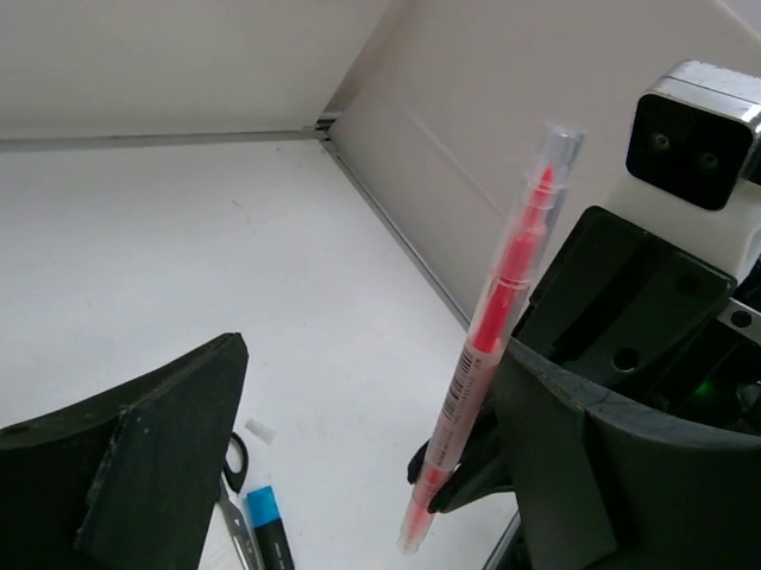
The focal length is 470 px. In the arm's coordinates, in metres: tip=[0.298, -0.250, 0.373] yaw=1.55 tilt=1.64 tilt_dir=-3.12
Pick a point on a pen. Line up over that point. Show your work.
Pen: pixel (532, 220)
Spot straight below the gripper: (365, 342)
Offset right in the image ≈ 0.002 m
Offset up in the image ≈ -0.009 m (measured parallel to the ground, though from here the point appears above the landing spot)
Image right, in the arm's axes = (cos(yaw), sin(yaw)) = (cos(1.55), sin(1.55)) = (0.021, 1.000)
Image up, in the arm's axes = (-sin(yaw), cos(yaw)) = (-1.000, 0.021)
Move = offset right × image right + offset up × image up = 0.002 × (0.021, 1.000) + (-0.009) × (-1.000, 0.021) = (0.009, 0.002) m
Target = tip + move = (0.298, -0.250) + (0.009, 0.002) = (0.307, -0.248) m
Distance to move = √(0.009² + 0.002²) = 0.009 m
Already lined up (within 0.02 m)? 0.009 < 0.02, so yes
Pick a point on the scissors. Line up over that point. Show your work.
Scissors: pixel (246, 549)
Spot straight below the gripper: (365, 342)
Offset right in the image ≈ 0.090 m (measured parallel to the ground, though from here the point appears left of the landing spot)
Offset up in the image ≈ 0.031 m (measured parallel to the ground, though from here the point appears below the landing spot)
Image right, in the arm's axes = (cos(yaw), sin(yaw)) = (cos(1.55), sin(1.55)) = (0.021, 1.000)
Image up, in the arm's axes = (-sin(yaw), cos(yaw)) = (-1.000, 0.021)
Move = offset right × image right + offset up × image up = 0.090 × (0.021, 1.000) + 0.031 × (-1.000, 0.021) = (-0.029, 0.091) m
Target = tip + move = (0.298, -0.250) + (-0.029, 0.091) = (0.269, -0.159) m
Distance to move = √((-0.029)² + 0.091²) = 0.096 m
Already lined up (within 0.02 m)? 0.096 ≥ 0.02, so no
